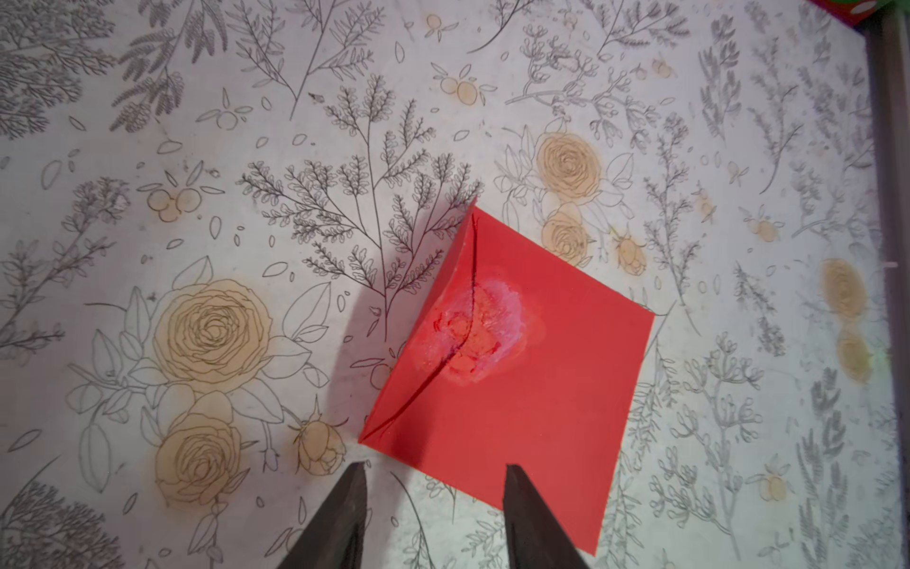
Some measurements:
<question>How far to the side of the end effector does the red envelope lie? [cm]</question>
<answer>2.5 right</answer>
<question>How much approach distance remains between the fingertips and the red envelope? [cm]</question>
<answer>3.2</answer>
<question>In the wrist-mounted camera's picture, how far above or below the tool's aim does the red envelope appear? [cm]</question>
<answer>0.4 up</answer>
